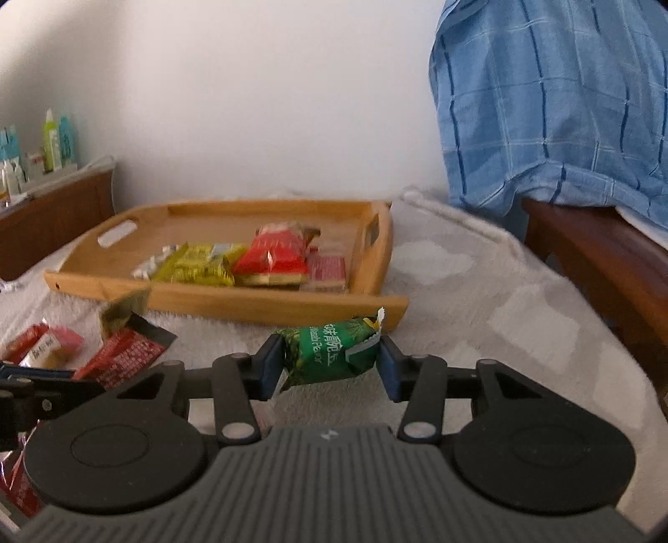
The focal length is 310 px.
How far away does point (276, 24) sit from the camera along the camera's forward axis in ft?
1.68

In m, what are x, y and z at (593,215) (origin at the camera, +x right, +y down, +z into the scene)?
(0.440, -0.084, 0.377)

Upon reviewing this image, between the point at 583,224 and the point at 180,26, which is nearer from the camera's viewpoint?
the point at 583,224

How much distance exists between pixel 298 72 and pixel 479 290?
568 mm

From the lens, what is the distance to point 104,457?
0.04 metres

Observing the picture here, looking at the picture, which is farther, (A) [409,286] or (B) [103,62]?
(B) [103,62]

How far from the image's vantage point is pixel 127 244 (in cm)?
34.5

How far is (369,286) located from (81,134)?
3.188 ft

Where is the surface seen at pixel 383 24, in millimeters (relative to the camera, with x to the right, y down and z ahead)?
(109, -496, 490)

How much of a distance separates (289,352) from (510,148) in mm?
564

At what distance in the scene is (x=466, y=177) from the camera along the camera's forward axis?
56.7cm

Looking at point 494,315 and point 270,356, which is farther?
point 494,315

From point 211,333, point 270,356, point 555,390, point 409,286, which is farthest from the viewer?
point 409,286

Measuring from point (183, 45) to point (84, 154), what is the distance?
453 mm

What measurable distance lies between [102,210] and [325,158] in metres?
0.57

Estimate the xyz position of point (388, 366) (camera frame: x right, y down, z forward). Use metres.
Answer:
(0.021, 0.037, 0.107)

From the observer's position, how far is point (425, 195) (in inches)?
21.67

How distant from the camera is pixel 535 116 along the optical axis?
1.317 feet

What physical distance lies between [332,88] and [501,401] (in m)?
0.65

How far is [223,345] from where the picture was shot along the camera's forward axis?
0.20 meters

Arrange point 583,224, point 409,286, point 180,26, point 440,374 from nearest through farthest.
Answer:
point 440,374 → point 409,286 → point 583,224 → point 180,26

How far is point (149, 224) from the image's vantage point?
1.319 ft

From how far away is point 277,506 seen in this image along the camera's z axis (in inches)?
1.46
